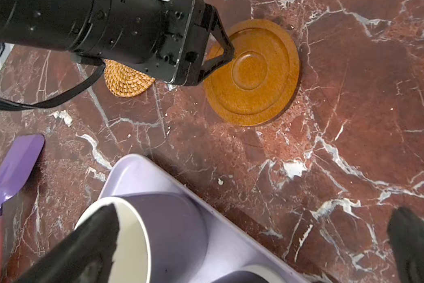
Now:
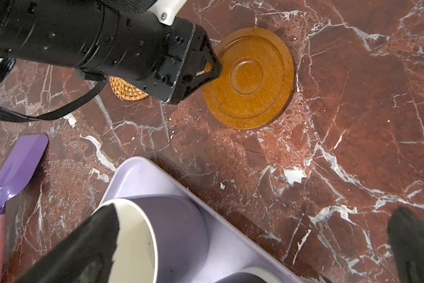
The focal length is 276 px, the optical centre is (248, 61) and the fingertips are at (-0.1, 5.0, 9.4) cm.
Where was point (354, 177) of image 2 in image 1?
[356, 168]
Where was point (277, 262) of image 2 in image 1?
[278, 259]
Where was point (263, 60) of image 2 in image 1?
[266, 53]
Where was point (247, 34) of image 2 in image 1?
[248, 26]
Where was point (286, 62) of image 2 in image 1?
[291, 54]
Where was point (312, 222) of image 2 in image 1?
[313, 217]
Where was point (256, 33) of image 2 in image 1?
[257, 24]
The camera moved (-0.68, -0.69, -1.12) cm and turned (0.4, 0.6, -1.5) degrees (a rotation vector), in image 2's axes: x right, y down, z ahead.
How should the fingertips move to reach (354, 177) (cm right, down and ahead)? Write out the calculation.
Match in image 1: (356, 168)
Lens distortion: small
Without the rotation = (356, 168) rotated by (-0.4, -0.6, 1.5) degrees = (350, 173)
Parallax in x = 350 - 354 = -4 px, too small to triangulate
Depth ~ 24.8 cm
Right of the camera ~ 9.5 cm
Down from the camera ~ 9.8 cm
From the fingertips = (right, down, depth) - fingertips = (9.5, 9.8, 24.8) - (-0.1, 5.0, 9.4) = (9.6, 4.8, 15.4) cm
Between the fingers? no
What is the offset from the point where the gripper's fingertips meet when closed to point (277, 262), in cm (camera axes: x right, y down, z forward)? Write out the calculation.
Match in image 1: (278, 259)
Lens distortion: small
Without the rotation = (278, 259) rotated by (-0.4, -0.6, 1.5) degrees = (270, 262)
Parallax in x = 270 - 277 = -7 px, too small to triangulate
Depth ~ 24.0 cm
Right of the camera ~ 2.5 cm
Down from the camera ~ 16.4 cm
From the fingertips = (right, down, depth) - fingertips = (2.5, 16.4, 24.0) - (-0.1, 5.0, 9.4) = (2.6, 11.4, 14.6) cm
Between the fingers? no
